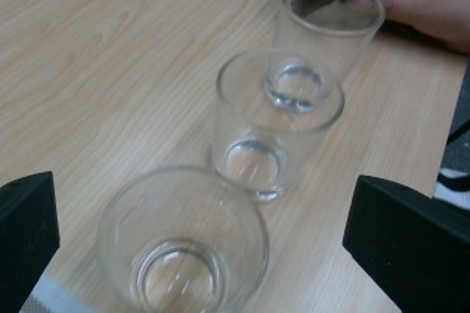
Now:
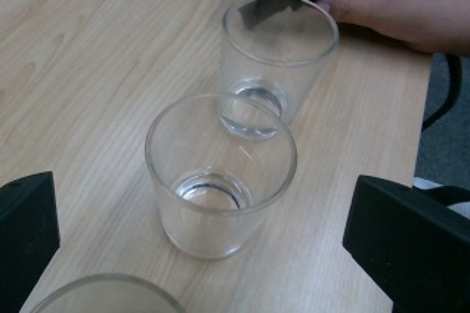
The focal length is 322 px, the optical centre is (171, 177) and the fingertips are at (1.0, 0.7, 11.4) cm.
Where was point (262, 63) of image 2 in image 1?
[314, 32]
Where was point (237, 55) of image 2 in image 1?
[292, 26]
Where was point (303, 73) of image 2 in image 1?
[349, 47]
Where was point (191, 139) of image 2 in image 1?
[241, 106]
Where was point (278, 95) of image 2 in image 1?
[320, 72]
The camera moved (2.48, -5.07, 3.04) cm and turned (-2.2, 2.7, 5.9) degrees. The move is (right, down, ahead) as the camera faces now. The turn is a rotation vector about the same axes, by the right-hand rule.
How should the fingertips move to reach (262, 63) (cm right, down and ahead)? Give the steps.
In image 1: (314, 32)
Lens distortion: small
Corrected for the turn = (314, 32) rotated by (2.2, -2.7, -5.9) degrees = (283, 6)
Disparity in y = 6 - 63 = -57 px
Pixels from centre = 6 - 177 = -171 px
Depth = (focal length * move down - pixels from centre * move ahead) / disparity = (322 * (-5.07) - (-171) * 3.04) / (-57) = (-1632.54 - (-519.84)) / (-57) = -1112.7 / (-57) = 19.5 cm
Right of the camera = (x - centre x) * depth / focal length = (262 - 171) * 19.5 / 322 = 5.5 cm
Down from the camera = (y - centre y) * depth / focal length = (63 - 177) * 19.5 / 322 = -6.9 cm
Offset = (right, down, depth) - fingertips = (5.5, -6.9, 19.5) - (1.0, 0.7, 11.4) = (4.5, -7.6, 8.1) cm
Between the fingers? no
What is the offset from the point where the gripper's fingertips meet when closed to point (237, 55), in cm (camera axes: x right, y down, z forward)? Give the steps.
In image 1: (292, 26)
Lens distortion: small
Corrected for the turn = (292, 26) rotated by (2.2, -2.7, -5.9) degrees = (260, 2)
Disparity in y = 2 - 55 = -53 px
Pixels from centre = 2 - 177 = -175 px
Depth = (focal length * move down - pixels from centre * move ahead) / disparity = (322 * (-5.07) - (-175) * 3.04) / (-53) = (-1632.54 - (-532)) / (-53) = -1100.54 / (-53) = 20.8 cm
Right of the camera = (x - centre x) * depth / focal length = (237 - 171) * 20.8 / 322 = 4.3 cm
Down from the camera = (y - centre y) * depth / focal length = (55 - 177) * 20.8 / 322 = -7.9 cm
Offset = (right, down, depth) - fingertips = (4.3, -7.9, 20.8) - (1.0, 0.7, 11.4) = (3.3, -8.6, 9.4) cm
Between the fingers? no
